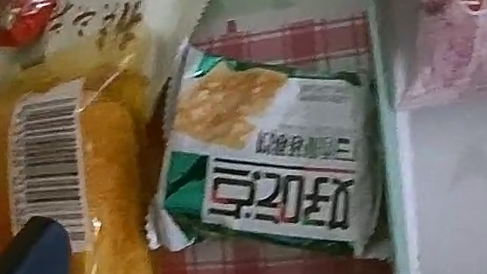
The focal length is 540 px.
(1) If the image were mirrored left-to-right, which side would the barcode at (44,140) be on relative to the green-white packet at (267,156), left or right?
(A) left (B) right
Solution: (B) right
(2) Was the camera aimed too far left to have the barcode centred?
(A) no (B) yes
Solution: (A) no
